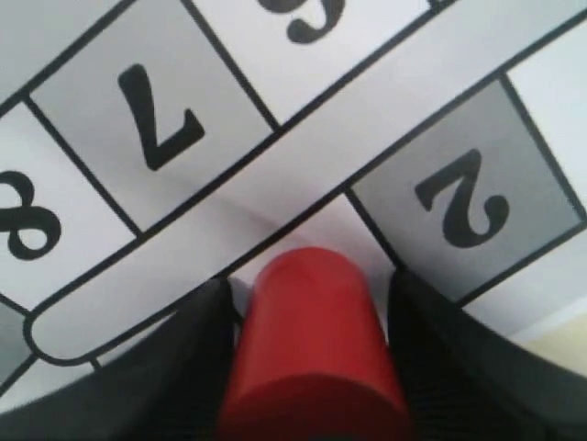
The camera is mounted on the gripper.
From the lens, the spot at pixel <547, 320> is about 12.4 cm away.
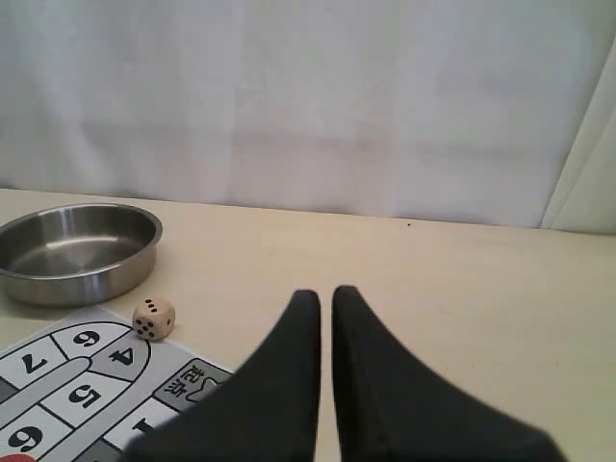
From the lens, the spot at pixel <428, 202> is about 71.4 cm away.
